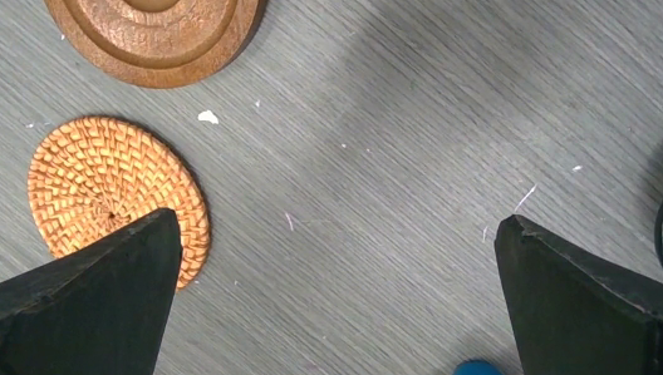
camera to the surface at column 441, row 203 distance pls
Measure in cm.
25.3 cm
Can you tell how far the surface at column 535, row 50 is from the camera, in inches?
8.5 in
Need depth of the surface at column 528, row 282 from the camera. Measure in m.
0.125 m
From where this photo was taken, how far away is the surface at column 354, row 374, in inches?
12.0 in
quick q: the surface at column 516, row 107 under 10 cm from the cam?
nope
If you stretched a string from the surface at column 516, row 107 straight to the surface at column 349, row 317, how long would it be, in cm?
13.9 cm
